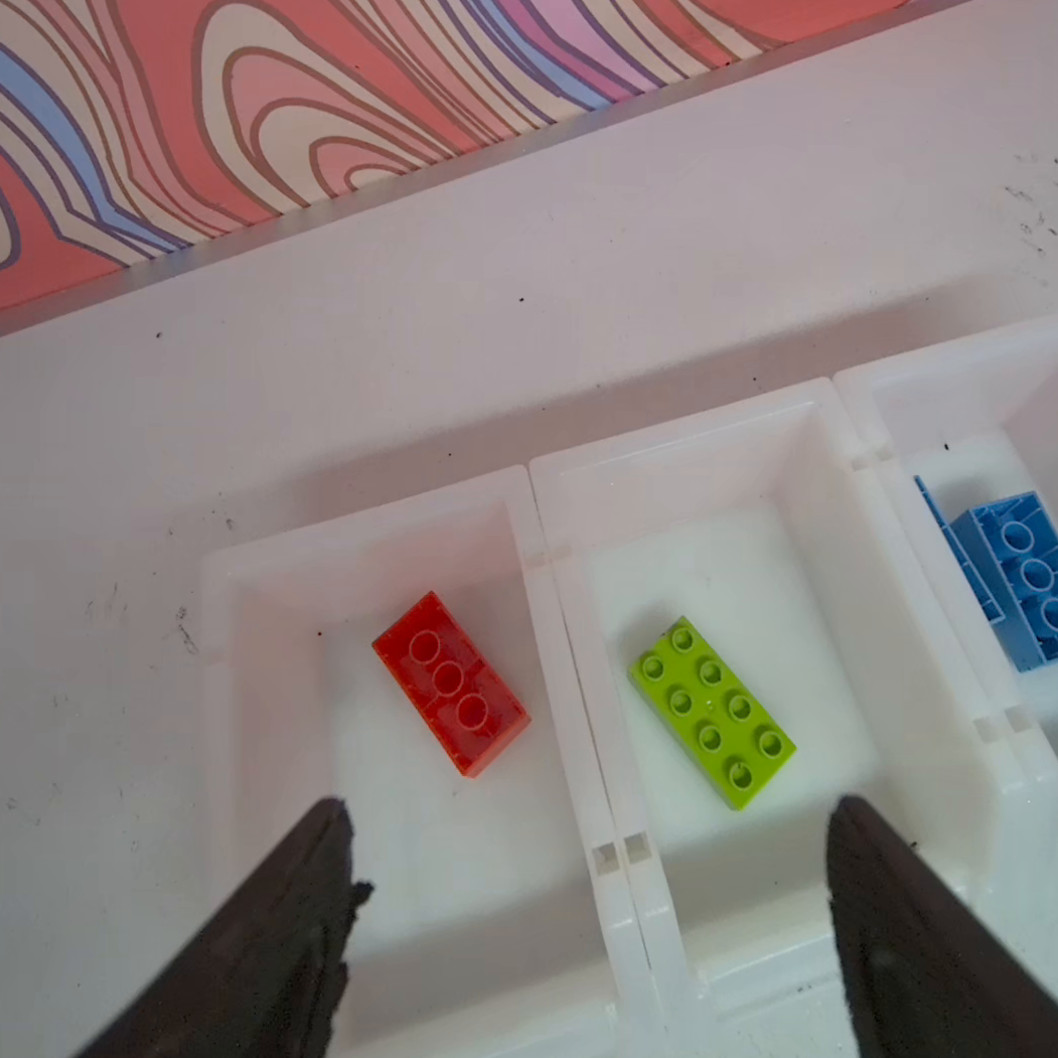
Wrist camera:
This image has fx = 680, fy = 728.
[request] If this photo were flipped left to right, would the red rectangular plastic brick at (464, 700) appear to the left or right of the lime green lego at (706, 704)?
[reply] right
[request] An arrow in the image starts at the lime green lego at (706, 704) and ends at the red rectangular plastic brick at (464, 700). Ignoring vertical movement, which way does it point, right or left?
[reply] left
